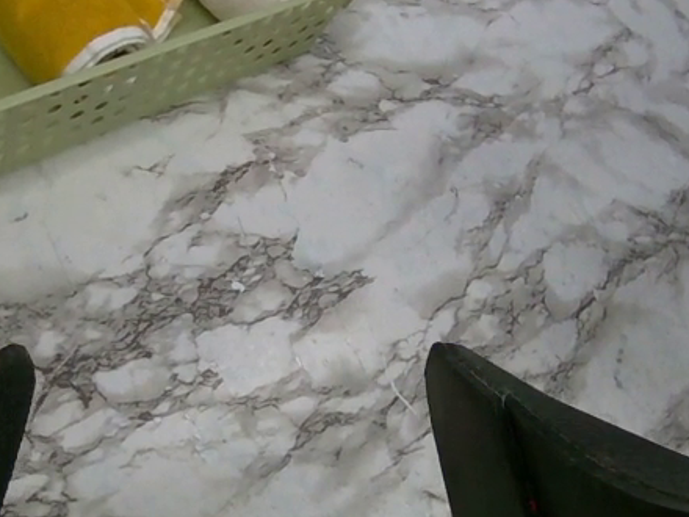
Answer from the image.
> Give me the depth of the point at 598,137. A rough figure will do. Don't use digits.
Five hundred ninety-five millimetres
> Order the point at 173,185 and the point at 613,383 by distance to the camera: which is closest?
The point at 173,185
> Compare the depth of the point at 525,508 and the point at 108,428. Which is farther?
The point at 108,428
> Along the viewing direction, how far away is the point at 173,343? A rough figure will do. Don't use digits.
Three hundred sixty-seven millimetres
> What distance is the point at 196,184 from the camera at? A rough figure will do. Don't use digits.
Four hundred nine millimetres
